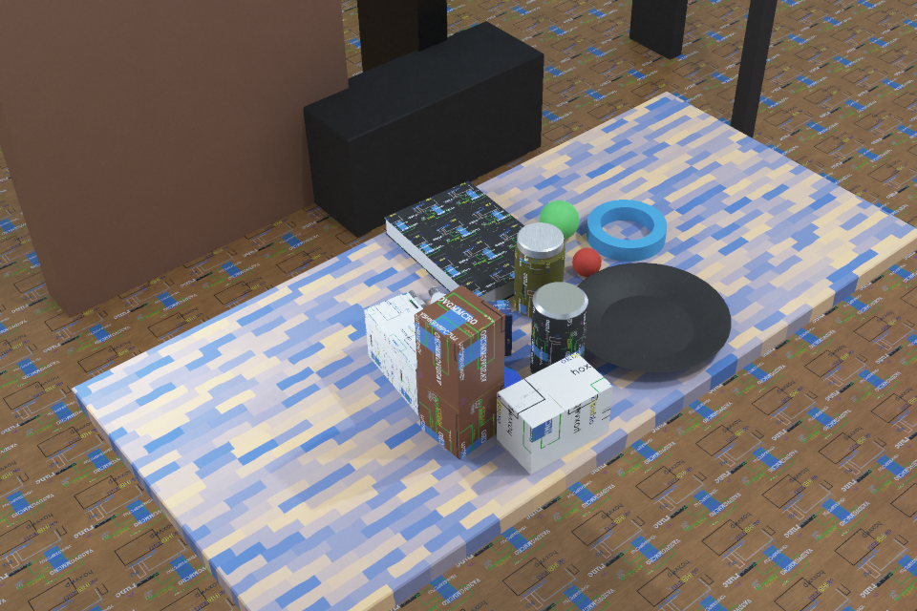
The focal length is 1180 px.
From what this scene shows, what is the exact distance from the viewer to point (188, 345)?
5.021 feet

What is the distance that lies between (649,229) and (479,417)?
48.2cm

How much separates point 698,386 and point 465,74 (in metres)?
1.91

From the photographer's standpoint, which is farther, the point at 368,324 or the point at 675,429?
the point at 675,429

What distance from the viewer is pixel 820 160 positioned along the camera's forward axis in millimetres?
3425

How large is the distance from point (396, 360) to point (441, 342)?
6.29 inches

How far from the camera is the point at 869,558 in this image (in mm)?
2387

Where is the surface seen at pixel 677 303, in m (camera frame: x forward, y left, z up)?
(1.568, -0.292, 0.003)

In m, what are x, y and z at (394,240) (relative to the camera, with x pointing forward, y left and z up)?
(1.682, 0.091, 0.093)

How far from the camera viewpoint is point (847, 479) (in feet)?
8.34

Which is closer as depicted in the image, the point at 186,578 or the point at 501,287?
the point at 501,287

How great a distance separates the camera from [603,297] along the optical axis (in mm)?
1573

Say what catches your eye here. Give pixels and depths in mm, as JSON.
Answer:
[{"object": "ball", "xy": [586, 262], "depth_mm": 1591}, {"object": "plate", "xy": [653, 317], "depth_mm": 1549}]

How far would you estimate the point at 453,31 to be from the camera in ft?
13.23

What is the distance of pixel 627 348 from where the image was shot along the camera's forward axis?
4.940 feet

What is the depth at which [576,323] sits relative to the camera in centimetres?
139.3

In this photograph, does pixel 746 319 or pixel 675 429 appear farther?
pixel 675 429

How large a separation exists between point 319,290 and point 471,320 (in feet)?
1.26
